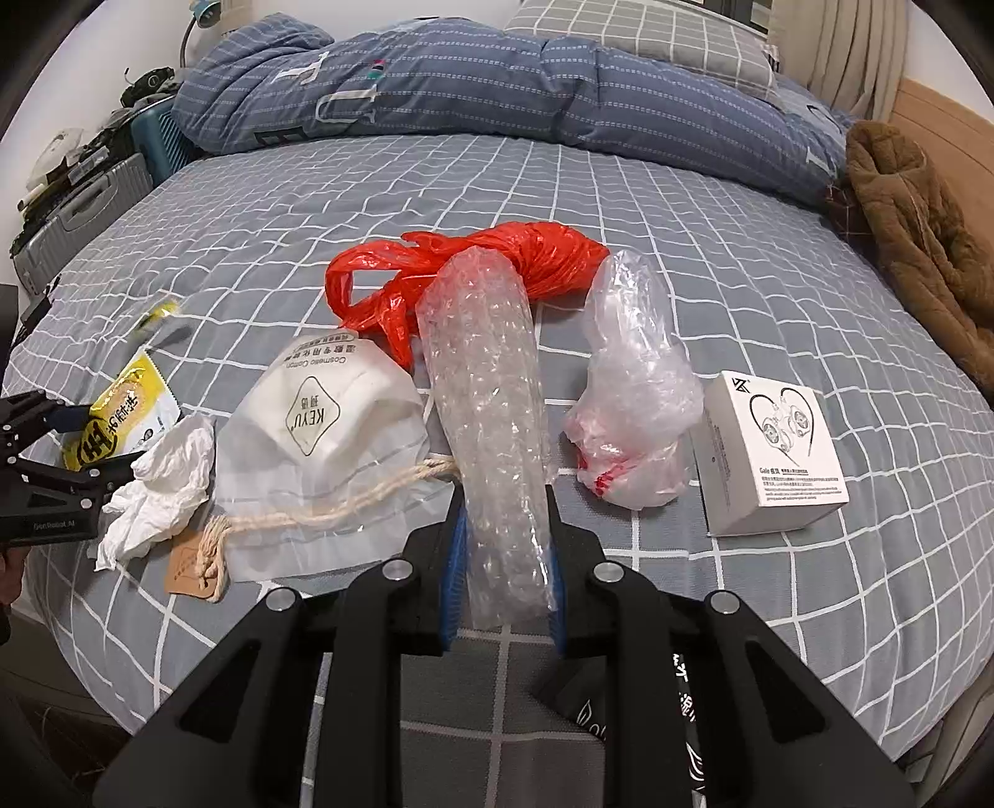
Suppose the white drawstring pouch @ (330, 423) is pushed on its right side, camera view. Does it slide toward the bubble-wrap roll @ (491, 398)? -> no
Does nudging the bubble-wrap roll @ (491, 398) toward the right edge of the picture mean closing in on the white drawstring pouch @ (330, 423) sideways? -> no
